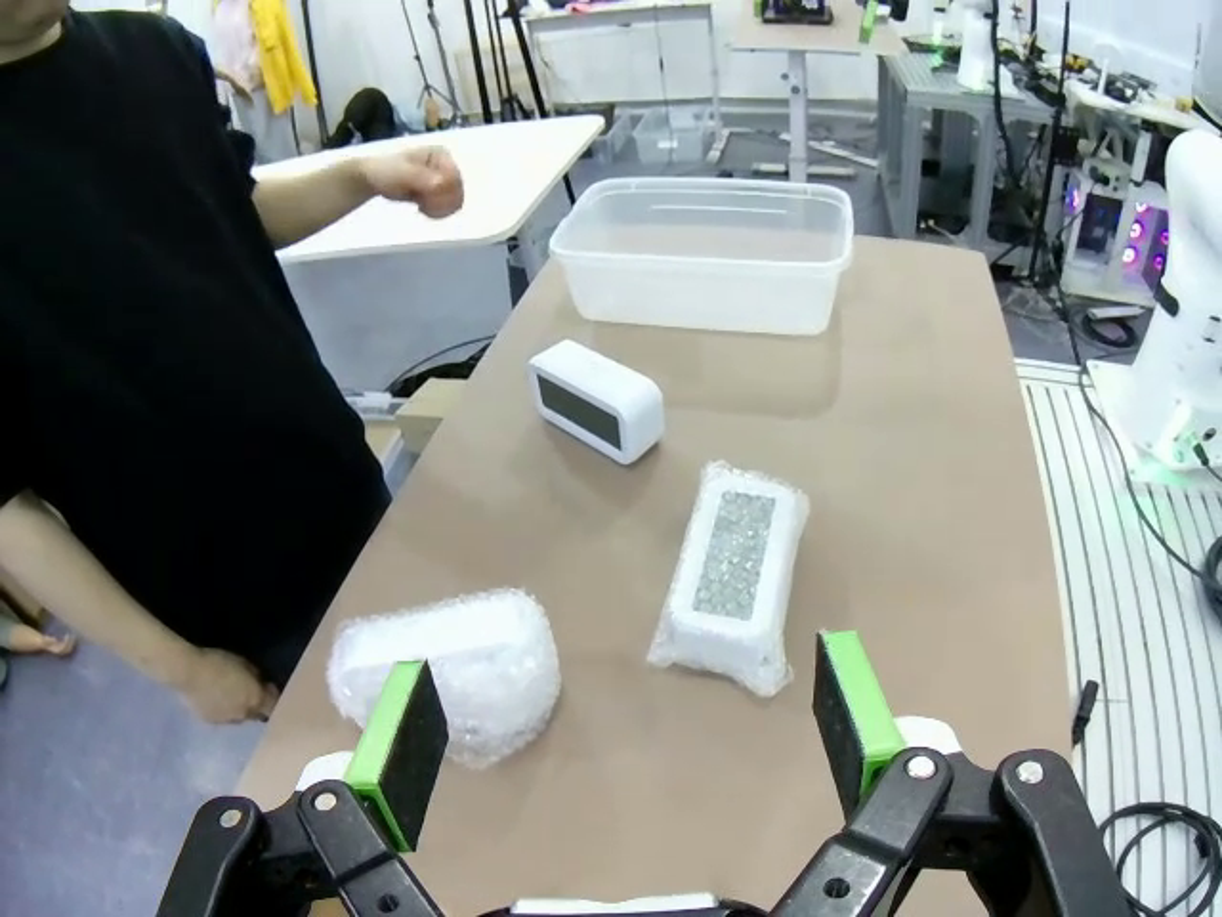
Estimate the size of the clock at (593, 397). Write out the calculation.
Actual span ≈ 14.0 cm
Edge pixels: (530, 361), (659, 435)
Apparent span = sqrt((659 - 530)^2 + (435 - 361)^2) = 149 px
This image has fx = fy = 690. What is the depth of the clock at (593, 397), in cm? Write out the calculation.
Depth = focal length * actual span / apparent span = 690 * 14.0 / 149 = 64.8 cm
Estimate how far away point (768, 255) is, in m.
0.852
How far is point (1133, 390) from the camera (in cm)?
71.0
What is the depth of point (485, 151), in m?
1.305
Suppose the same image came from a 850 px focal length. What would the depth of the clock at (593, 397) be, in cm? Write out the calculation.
Depth = focal length * actual span / apparent span = 850 * 14.0 / 149 = 79.9 cm
